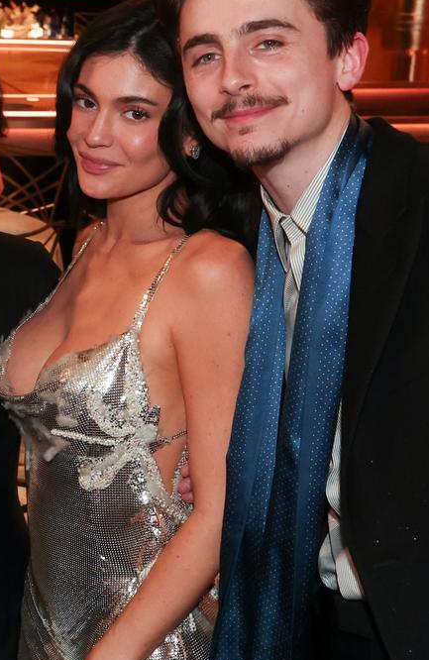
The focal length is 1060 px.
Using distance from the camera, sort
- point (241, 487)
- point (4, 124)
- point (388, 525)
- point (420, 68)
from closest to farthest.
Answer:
1. point (388, 525)
2. point (241, 487)
3. point (4, 124)
4. point (420, 68)

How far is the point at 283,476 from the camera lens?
155 centimetres

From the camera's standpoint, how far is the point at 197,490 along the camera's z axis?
1634 millimetres

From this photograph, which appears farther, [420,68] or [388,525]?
[420,68]

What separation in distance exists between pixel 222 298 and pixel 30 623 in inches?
25.6

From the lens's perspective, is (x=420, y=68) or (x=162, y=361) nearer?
(x=162, y=361)

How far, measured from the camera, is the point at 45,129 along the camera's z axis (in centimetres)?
527

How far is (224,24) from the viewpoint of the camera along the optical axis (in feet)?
4.88

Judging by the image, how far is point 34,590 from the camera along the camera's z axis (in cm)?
181

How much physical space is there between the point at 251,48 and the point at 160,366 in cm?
51

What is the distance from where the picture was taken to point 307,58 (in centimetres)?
150

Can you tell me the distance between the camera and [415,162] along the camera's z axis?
57.3 inches

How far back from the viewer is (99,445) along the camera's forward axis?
1690mm

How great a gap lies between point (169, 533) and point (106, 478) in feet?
0.47

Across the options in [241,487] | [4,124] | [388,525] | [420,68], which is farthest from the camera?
[420,68]

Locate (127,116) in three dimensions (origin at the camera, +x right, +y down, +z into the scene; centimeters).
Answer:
(-14, -35, 174)

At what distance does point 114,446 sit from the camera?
1.68 m

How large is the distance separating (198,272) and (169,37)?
374 millimetres

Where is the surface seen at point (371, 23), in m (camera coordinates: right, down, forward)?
(2.04, -4.00, 13.71)

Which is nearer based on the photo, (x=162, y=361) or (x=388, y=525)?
(x=388, y=525)

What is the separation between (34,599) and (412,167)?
3.15 feet

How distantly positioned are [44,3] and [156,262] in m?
9.48

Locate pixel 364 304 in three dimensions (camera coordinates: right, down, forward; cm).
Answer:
(20, -3, 139)
